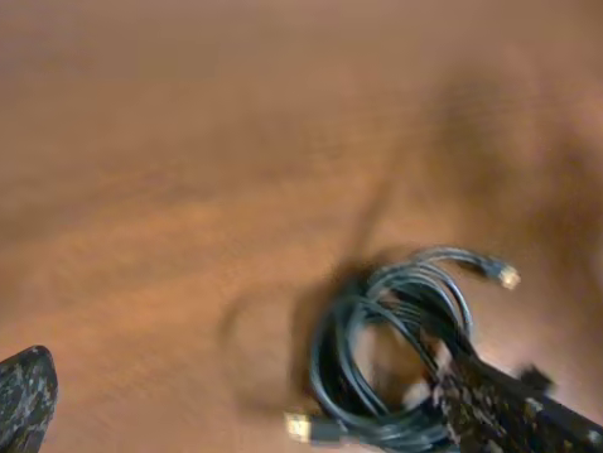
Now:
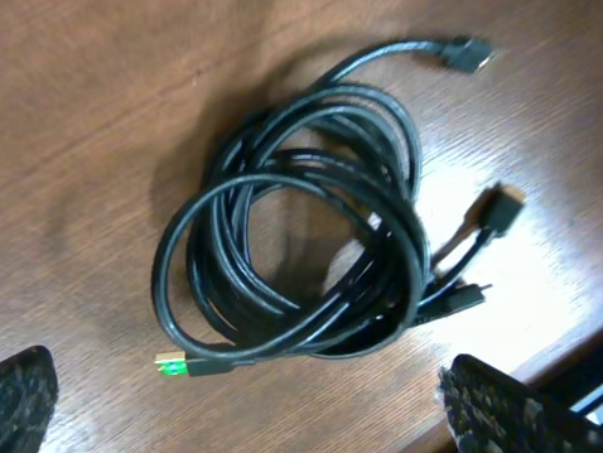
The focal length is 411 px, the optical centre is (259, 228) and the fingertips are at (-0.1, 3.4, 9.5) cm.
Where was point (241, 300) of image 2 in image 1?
[349, 397]
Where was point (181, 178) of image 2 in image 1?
[312, 305]
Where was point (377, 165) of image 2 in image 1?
[444, 318]
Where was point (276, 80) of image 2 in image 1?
[376, 261]
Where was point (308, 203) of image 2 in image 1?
[391, 345]
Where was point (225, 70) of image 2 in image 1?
[347, 250]
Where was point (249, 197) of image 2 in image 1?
[361, 317]
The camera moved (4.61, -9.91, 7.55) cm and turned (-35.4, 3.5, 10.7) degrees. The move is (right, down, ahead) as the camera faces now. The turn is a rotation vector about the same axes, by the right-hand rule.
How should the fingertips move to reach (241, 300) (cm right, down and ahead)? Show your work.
Match in image 1: (349, 397)
Lens distortion: small
Without the rotation = (349, 397) rotated by (35.4, -3.5, -10.7) degrees = (324, 117)
Shift in y = 117 - 300 = -183 px
Pixels from centre = 117 - 228 = -111 px
Depth = (focal length * move down - pixels from centre * move ahead) / shift = (411 * (-9.91) - (-111) * 7.55) / (-183) = (-4073.01 - (-838.05)) / (-183) = -3234.96 / (-183) = 17.7 cm
Right of the camera = (x - centre x) * depth / focal length = (241 - 259) * 17.7 / 411 = -0.8 cm
Down from the camera = (y - centre y) * depth / focal length = (300 - 228) * 17.7 / 411 = 3.1 cm
Offset = (right, down, depth) - fingertips = (-0.8, 3.1, 17.7) - (-0.1, 3.4, 9.5) = (-0.7, -0.3, 8.2) cm
Between the fingers? no
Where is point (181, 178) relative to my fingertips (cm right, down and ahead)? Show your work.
Match in image 1: (312, 305)
Lens distortion: small
Without the rotation = (312, 305) rotated by (35.4, -3.5, -10.7) degrees = (278, 30)
Shift in y = 30 - 178 = -148 px
Pixels from centre = 30 - 228 = -198 px
Depth = (focal length * move down - pixels from centre * move ahead) / shift = (411 * (-9.91) - (-198) * 7.55) / (-148) = (-4073.01 - (-1494.9)) / (-148) = -2578.11 / (-148) = 17.4 cm
Right of the camera = (x - centre x) * depth / focal length = (181 - 259) * 17.4 / 411 = -3.3 cm
Down from the camera = (y - centre y) * depth / focal length = (178 - 228) * 17.4 / 411 = -2.1 cm
Offset = (right, down, depth) - fingertips = (-3.3, -2.1, 17.4) - (-0.1, 3.4, 9.5) = (-3.2, -5.5, 7.9) cm
Between the fingers? no
